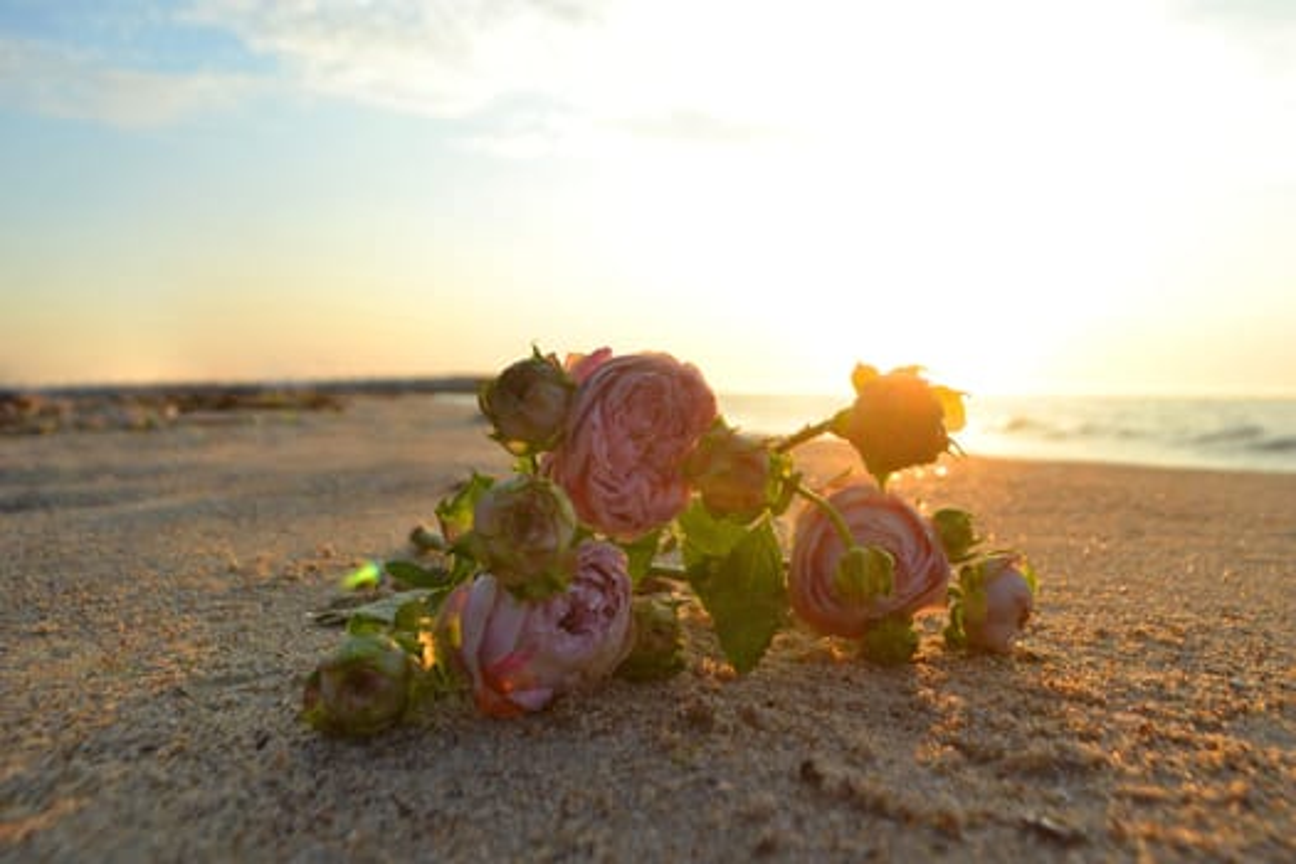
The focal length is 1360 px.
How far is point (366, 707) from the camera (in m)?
0.396
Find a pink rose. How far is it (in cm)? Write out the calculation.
Pixel: (539, 633)
Edge pixels: (452, 665), (628, 601)
Size in pixels = √((628 − 452)² + (665 − 601)²) = 187 px
True size ≈ 5.5 cm
Depth = focal length × true size ÷ size in pixels = 1360 × 5.5 ÷ 187 = 40.0 cm
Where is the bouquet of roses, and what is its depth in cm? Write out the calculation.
Pixel: (650, 527)
Edge pixels: (349, 615), (966, 512)
Size in pixels = √((966 − 349)² + (615 − 512)²) = 626 px
True size ≈ 19.0 cm
Depth = focal length × true size ÷ size in pixels = 1360 × 19.0 ÷ 626 = 41.3 cm
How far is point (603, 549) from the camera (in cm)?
41.1
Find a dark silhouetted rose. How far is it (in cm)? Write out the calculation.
Pixel: (899, 420)
Edge pixels: (833, 425), (961, 415)
Size in pixels = √((961 − 833)² + (425 − 415)²) = 128 px
True size ≈ 4.0 cm
Depth = focal length × true size ÷ size in pixels = 1360 × 4.0 ÷ 128 = 42.5 cm
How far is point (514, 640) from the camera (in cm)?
39.3
